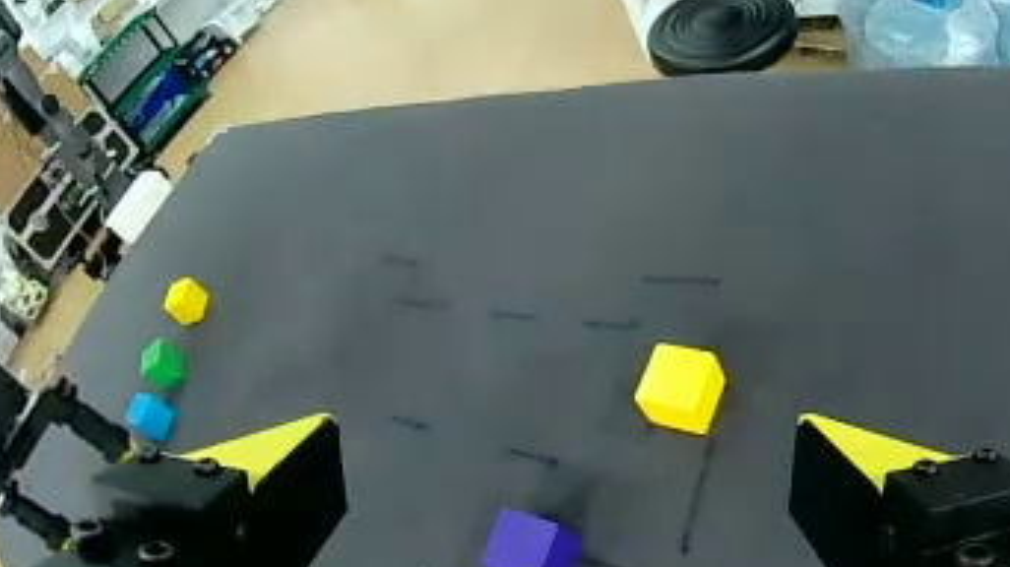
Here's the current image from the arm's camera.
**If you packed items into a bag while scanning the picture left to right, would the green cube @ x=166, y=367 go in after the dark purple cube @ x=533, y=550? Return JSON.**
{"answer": "no"}

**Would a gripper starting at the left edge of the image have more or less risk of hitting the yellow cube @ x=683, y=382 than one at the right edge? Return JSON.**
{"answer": "less"}

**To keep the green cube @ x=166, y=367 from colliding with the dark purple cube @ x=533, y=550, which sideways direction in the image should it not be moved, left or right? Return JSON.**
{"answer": "right"}

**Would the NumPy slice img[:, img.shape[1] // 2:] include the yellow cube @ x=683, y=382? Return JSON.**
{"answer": "yes"}

